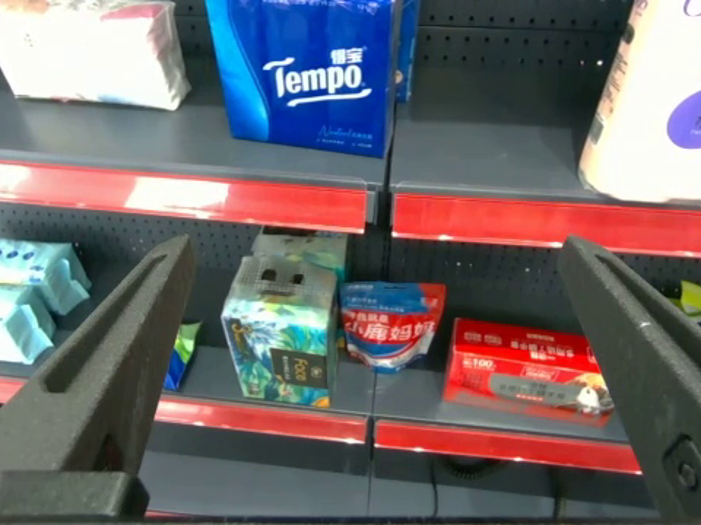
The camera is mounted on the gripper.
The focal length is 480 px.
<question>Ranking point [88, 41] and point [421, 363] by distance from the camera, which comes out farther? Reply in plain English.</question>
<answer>Point [421, 363] lies farther out.</answer>
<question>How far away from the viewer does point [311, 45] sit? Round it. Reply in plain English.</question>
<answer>Looks like 41 cm.</answer>
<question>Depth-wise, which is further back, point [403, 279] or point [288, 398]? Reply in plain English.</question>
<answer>Looks like point [403, 279].</answer>
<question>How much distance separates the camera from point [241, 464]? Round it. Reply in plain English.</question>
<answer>Approximately 101 cm.</answer>
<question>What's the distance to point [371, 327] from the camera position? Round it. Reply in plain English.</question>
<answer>About 69 cm.</answer>
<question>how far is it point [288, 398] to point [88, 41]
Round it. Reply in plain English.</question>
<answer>50 cm</answer>
